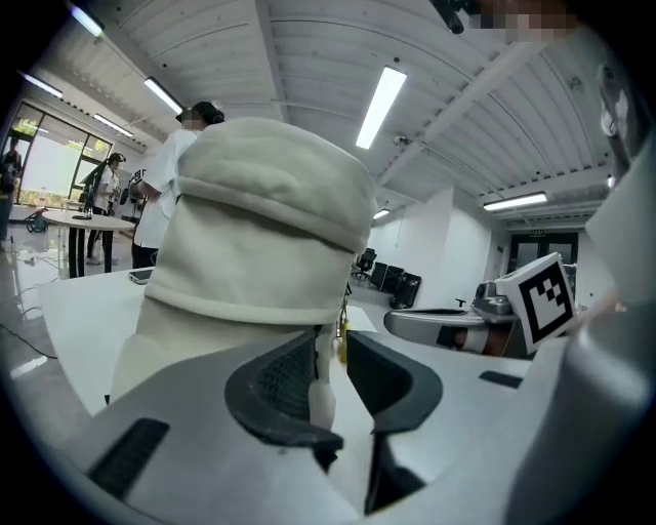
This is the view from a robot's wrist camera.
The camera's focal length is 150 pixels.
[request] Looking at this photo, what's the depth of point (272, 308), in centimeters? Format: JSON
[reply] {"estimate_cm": 15.4}
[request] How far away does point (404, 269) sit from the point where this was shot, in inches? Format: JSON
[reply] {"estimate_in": 147.9}
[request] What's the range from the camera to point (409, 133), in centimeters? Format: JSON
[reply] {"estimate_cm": 173.8}
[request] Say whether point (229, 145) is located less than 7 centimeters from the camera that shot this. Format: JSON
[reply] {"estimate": false}
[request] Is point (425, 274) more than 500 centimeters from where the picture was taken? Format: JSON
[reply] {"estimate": false}
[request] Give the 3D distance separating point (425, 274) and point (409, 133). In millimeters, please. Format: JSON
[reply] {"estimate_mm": 2675}
